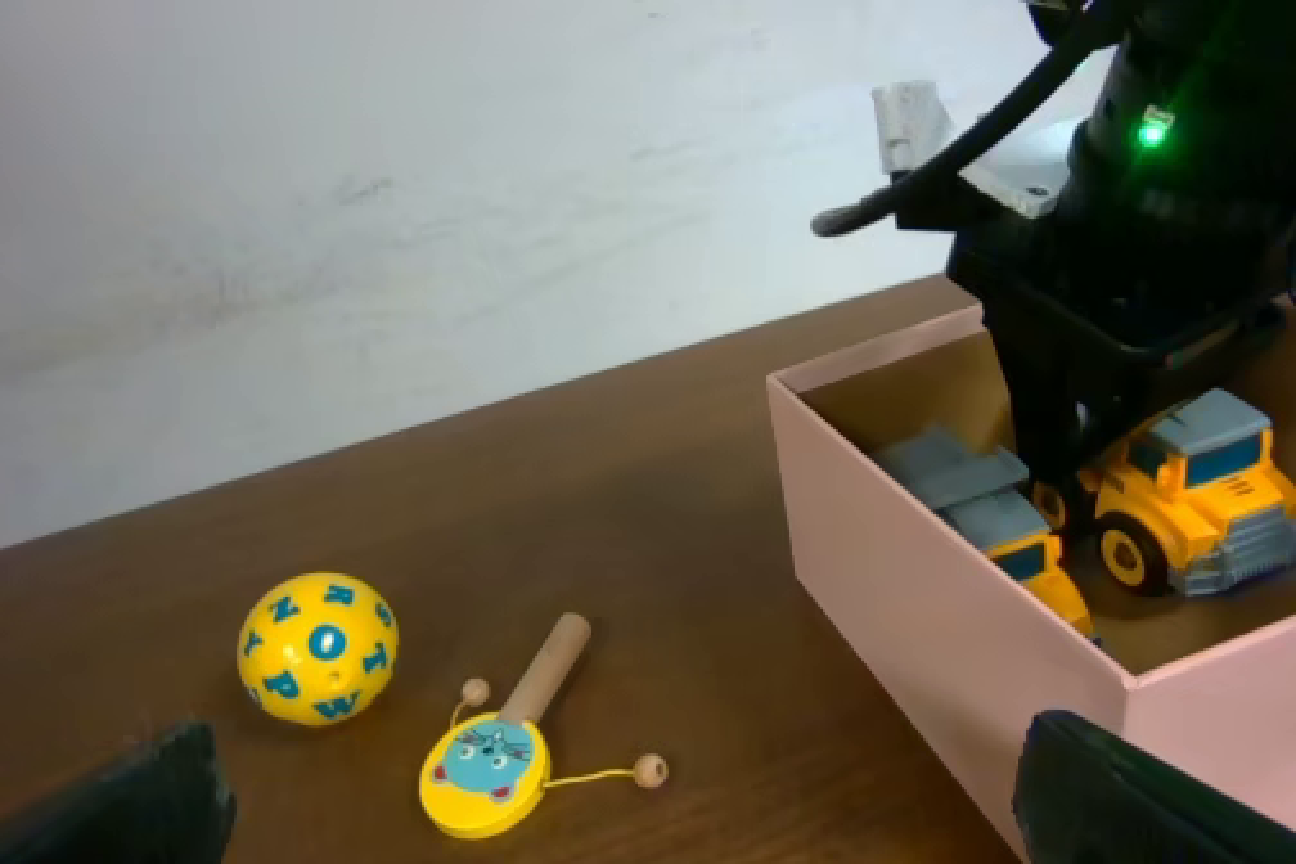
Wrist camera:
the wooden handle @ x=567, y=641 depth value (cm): 35.6
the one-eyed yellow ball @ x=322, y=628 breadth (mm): 61
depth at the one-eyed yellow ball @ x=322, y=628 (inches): 13.0
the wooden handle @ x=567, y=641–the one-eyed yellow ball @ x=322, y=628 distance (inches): 3.9
